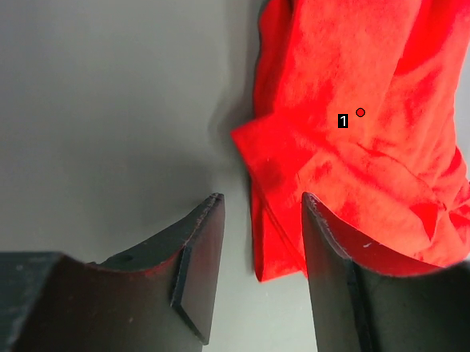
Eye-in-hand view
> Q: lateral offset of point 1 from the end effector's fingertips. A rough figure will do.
right 56 millimetres
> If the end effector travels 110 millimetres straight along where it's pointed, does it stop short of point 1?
nope
